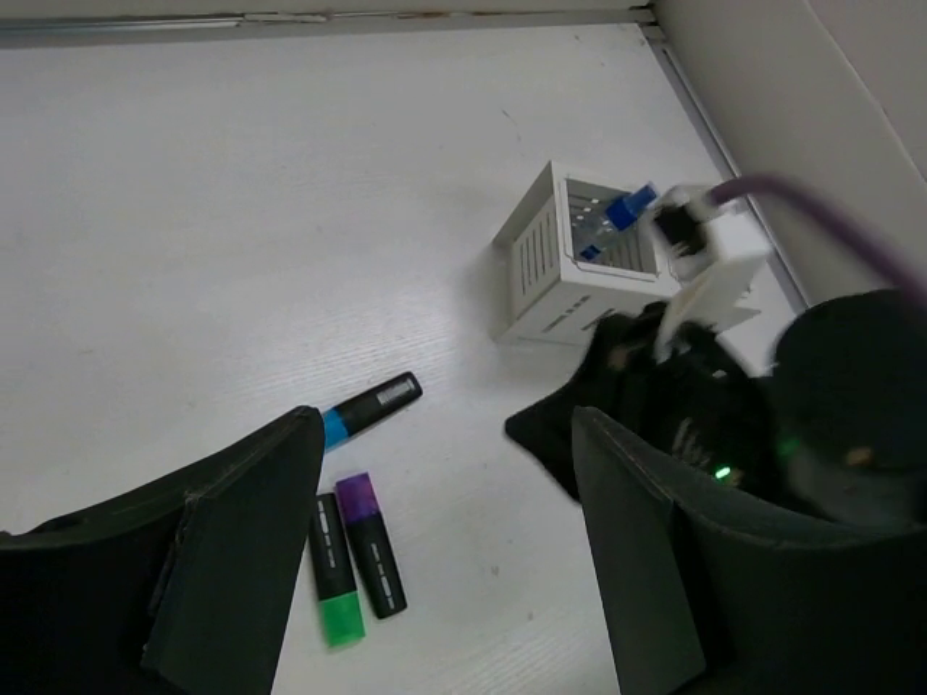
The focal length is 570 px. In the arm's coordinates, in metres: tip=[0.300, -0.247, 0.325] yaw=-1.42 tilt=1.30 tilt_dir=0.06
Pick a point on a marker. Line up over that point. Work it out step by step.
Marker: pixel (368, 539)
Going straight down, the gripper lands at: (324, 527)
Error right in the image ~ 0.032 m
Error up in the image ~ -0.009 m
Image right, in the arm's axes = (cos(yaw), sin(yaw)) = (cos(-1.42), sin(-1.42)) = (0.150, -0.989)
Image up, in the arm's axes = (-sin(yaw), cos(yaw)) = (0.989, 0.150)
Move = error right * image right + error up * image up = 0.032 * (0.150, -0.989) + (-0.009) * (0.989, 0.150) = (-0.004, -0.033) m
New position = tip + move = (0.300, -0.247) + (-0.004, -0.033) = (0.296, -0.280) m
Length of the move = sqrt((-0.004)**2 + (-0.033)**2) = 0.033 m
Already lined up (within 0.02 m)? 0.033 >= 0.02, so no
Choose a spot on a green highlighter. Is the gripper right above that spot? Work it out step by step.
Green highlighter: pixel (336, 587)
Going straight down, the gripper lands at: (324, 527)
Error right in the image ~ 0.012 m
Error up in the image ~ -0.042 m
Image right, in the arm's axes = (cos(yaw), sin(yaw)) = (cos(-1.42), sin(-1.42)) = (0.150, -0.989)
Image up, in the arm's axes = (-sin(yaw), cos(yaw)) = (0.989, 0.150)
Move = error right * image right + error up * image up = 0.012 * (0.150, -0.989) + (-0.042) * (0.989, 0.150) = (-0.040, -0.018) m
New position = tip + move = (0.300, -0.247) + (-0.040, -0.018) = (0.260, -0.265) m
Length of the move = sqrt((-0.040)**2 + (-0.018)**2) = 0.044 m
Lined up (within 0.02 m)? 0.044 >= 0.02, so no
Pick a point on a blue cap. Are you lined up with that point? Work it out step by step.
Blue cap: pixel (626, 209)
Going straight down, the gripper lands at: (324, 527)
Error right in the image ~ 0.200 m
Error up in the image ~ 0.238 m
Image right, in the arm's axes = (cos(yaw), sin(yaw)) = (cos(-1.42), sin(-1.42)) = (0.150, -0.989)
Image up, in the arm's axes = (-sin(yaw), cos(yaw)) = (0.989, 0.150)
Move = error right * image right + error up * image up = 0.200 * (0.150, -0.989) + 0.238 * (0.989, 0.150) = (0.265, -0.162) m
New position = tip + move = (0.300, -0.247) + (0.265, -0.162) = (0.565, -0.409) m
Length of the move = sqrt(0.265**2 + (-0.162)**2) = 0.311 m
Lined up (within 0.02 m)? 0.311 >= 0.02, so no
